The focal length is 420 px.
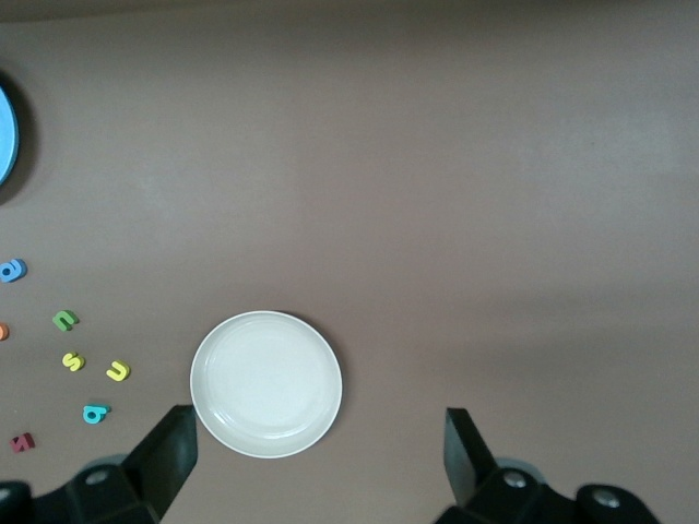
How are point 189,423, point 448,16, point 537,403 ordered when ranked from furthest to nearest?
point 537,403 → point 448,16 → point 189,423

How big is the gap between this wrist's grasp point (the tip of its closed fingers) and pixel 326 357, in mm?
393

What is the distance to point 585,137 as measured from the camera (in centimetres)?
52.6

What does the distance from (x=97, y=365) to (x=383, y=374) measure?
0.39 meters

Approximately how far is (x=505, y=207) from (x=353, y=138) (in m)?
0.21

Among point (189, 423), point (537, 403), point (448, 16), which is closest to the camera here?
point (189, 423)

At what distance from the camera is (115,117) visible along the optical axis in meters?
0.54

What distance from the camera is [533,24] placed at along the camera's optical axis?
0.52m

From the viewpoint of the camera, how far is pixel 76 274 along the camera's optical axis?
1.855 ft

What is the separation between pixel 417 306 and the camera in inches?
21.80

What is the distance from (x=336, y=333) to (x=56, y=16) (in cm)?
54.1

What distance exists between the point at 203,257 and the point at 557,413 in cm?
51.5

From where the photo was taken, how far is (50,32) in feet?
1.76

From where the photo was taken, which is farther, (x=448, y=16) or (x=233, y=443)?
(x=233, y=443)

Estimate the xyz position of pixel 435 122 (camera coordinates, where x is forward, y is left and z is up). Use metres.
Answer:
(0.530, -0.104, 0.177)

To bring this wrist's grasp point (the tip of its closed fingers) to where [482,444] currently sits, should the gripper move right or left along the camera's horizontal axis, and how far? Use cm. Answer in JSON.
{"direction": "right", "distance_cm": 4.9}

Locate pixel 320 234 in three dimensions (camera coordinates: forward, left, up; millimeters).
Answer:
(549, 41, 38)

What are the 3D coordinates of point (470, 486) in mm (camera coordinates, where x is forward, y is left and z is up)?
(117, -33, -62)

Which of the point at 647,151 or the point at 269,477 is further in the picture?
the point at 269,477

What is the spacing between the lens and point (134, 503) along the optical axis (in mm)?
97

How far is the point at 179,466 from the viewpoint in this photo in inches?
5.30

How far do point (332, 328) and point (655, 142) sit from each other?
1.546 ft

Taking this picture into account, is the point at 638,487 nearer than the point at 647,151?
No

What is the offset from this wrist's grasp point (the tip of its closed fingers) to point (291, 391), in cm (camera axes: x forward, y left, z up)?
(40.3, 7.1, -11.2)

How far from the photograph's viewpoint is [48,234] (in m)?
0.56

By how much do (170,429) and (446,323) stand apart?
462mm

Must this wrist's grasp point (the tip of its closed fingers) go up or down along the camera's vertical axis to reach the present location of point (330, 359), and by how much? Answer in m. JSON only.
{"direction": "down", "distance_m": 0.064}
